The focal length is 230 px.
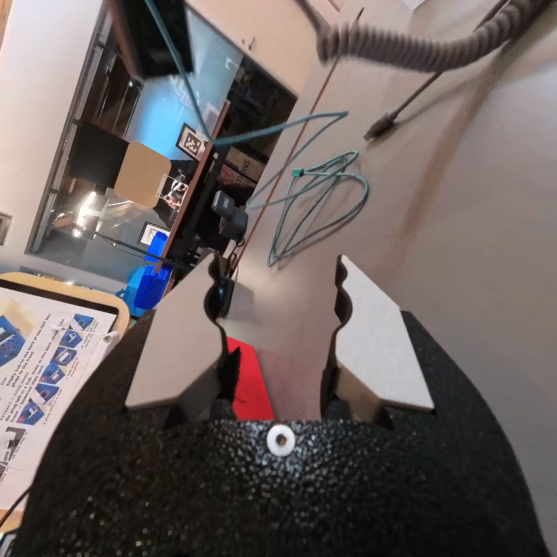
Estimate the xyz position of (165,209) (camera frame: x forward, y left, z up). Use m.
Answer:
(1.795, 0.870, 0.534)

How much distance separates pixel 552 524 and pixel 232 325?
1.167 feet

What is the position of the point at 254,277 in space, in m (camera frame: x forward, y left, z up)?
(0.391, 0.041, 0.002)

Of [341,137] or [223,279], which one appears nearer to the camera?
[341,137]

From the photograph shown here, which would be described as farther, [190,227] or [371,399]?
[190,227]

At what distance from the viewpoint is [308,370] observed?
19.9cm

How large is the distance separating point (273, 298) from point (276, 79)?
4173 mm

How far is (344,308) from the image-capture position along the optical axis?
0.326 ft

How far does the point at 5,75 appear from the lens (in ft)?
8.350

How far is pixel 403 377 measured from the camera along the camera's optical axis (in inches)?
2.62

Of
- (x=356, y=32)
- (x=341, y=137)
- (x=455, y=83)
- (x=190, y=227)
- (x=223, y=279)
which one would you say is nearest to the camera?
(x=356, y=32)

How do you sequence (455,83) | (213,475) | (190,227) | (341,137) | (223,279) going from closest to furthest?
1. (213,475)
2. (455,83)
3. (341,137)
4. (223,279)
5. (190,227)

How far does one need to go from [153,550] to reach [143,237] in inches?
108.52

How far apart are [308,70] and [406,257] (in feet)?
14.935

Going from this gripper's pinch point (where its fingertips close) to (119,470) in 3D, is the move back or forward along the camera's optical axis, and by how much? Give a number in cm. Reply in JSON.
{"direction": "back", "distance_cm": 10.6}

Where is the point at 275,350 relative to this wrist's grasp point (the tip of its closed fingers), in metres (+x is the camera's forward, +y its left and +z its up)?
(0.100, 0.003, -0.093)

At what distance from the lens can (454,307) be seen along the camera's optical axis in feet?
0.402

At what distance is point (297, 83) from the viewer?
350.1 centimetres

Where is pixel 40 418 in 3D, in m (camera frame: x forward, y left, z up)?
(0.356, 0.363, -0.213)

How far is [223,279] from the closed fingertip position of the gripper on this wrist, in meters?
0.319

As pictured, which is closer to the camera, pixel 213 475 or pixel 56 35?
pixel 213 475

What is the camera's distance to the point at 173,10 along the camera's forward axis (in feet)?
0.556

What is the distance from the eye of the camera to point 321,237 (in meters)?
0.257

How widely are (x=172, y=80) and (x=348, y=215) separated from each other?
4062mm

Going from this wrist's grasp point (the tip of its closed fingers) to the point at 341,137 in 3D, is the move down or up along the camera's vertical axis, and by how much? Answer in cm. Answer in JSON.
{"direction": "up", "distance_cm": 16.9}

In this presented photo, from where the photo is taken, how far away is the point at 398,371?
0.224ft

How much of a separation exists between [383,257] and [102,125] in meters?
4.194
